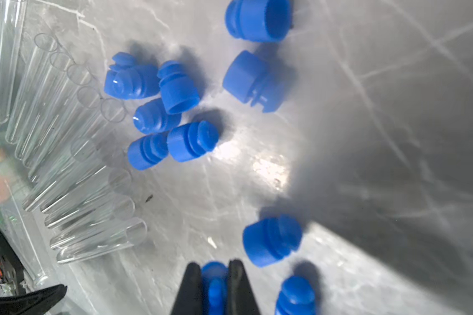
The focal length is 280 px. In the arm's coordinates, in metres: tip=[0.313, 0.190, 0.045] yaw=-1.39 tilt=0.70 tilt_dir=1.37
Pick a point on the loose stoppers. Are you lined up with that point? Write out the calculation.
Loose stoppers: at (165, 116)
Going straight down, the gripper lands at: (242, 244)
Offset right in the image ≈ -0.043 m
Offset up in the image ≈ 0.041 m
Image right, in the arm's axes = (cos(yaw), sin(yaw)) = (cos(-1.39), sin(-1.39)) = (0.180, -0.984)
Image up, in the arm's axes = (-sin(yaw), cos(yaw)) = (0.984, 0.180)
Move = offset right × image right + offset up × image up = -0.043 × (0.180, -0.984) + 0.041 × (0.984, 0.180) = (0.033, 0.050) m
Target = tip + move = (0.313, 0.190) + (0.033, 0.050) = (0.346, 0.240) m
Distance to move = √(0.033² + 0.050²) = 0.060 m
Lined up (within 0.02 m)? 0.060 ≥ 0.02, so no
